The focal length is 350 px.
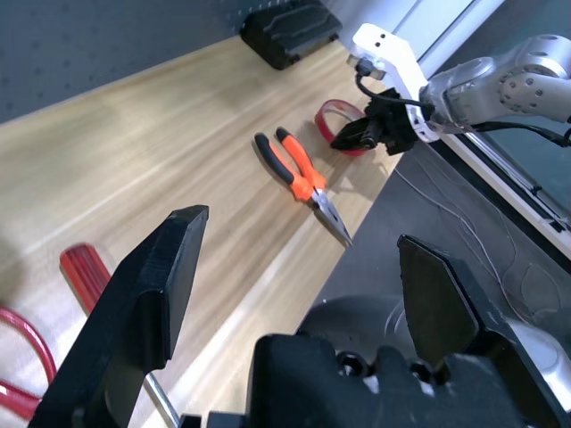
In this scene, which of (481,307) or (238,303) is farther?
(238,303)

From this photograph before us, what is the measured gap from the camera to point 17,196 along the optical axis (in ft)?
0.912

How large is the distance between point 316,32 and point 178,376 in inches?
20.91

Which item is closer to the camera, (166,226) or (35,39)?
(166,226)

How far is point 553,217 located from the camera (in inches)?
69.15

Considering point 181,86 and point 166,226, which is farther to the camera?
point 181,86

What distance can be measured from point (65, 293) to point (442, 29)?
36.87 inches

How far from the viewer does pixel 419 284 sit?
0.110 meters

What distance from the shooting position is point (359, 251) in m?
1.260

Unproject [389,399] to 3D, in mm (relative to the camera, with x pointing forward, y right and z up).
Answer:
(58, 18, -30)

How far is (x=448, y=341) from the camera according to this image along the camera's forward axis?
0.091m

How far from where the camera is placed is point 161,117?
380mm

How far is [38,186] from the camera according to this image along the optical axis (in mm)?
289

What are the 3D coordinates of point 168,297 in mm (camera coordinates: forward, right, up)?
(79, -25, -18)

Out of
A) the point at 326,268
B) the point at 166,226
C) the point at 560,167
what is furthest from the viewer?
the point at 560,167

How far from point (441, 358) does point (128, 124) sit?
1.167 ft

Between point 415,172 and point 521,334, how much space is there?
1.404 metres

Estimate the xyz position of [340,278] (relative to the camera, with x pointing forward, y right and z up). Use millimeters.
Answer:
(1164, 194, -205)

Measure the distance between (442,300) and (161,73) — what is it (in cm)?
39.2

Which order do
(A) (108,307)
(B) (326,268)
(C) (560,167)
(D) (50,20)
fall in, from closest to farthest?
(A) (108,307) < (D) (50,20) < (B) (326,268) < (C) (560,167)

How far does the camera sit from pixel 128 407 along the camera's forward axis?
0.073 meters

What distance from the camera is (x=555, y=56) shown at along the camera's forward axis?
283 mm

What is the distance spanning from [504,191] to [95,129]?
193.1 cm
